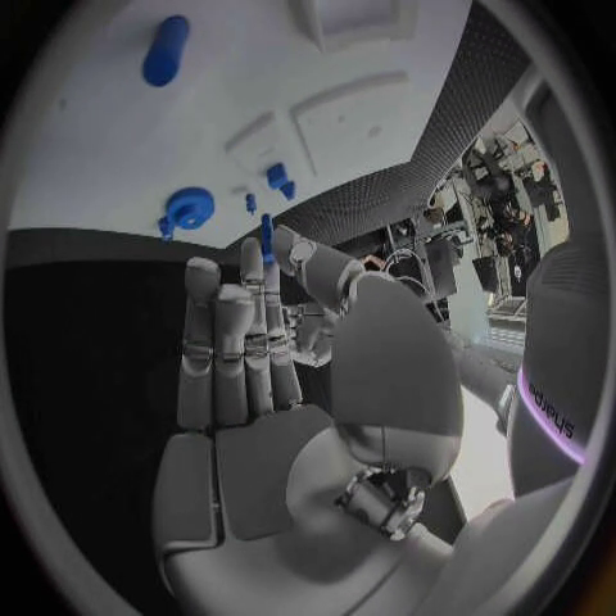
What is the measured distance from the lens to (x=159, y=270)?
26.1cm

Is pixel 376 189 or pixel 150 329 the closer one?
pixel 150 329

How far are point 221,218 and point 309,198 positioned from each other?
0.480 feet

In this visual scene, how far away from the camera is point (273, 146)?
0.470 feet

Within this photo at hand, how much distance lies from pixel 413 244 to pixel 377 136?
114.5 centimetres

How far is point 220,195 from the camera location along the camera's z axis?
0.183 meters

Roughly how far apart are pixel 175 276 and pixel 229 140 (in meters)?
0.275

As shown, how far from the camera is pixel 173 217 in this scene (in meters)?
0.158

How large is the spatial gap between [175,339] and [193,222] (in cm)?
20.8

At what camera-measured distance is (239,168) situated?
0.156m

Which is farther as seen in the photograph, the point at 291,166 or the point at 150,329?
the point at 150,329

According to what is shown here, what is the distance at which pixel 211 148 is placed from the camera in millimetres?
116

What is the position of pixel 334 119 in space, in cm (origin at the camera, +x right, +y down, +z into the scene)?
(3.0, -14.2, 12.5)

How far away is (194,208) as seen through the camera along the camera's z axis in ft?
0.541

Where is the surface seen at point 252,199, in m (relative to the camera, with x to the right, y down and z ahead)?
(-0.062, -0.105, 0.191)

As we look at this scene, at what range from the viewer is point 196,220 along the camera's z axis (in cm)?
18.1

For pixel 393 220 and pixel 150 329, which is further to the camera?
pixel 393 220

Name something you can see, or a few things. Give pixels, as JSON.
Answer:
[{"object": "task board", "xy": [91, 143]}, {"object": "small blue pin", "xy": [266, 239]}]
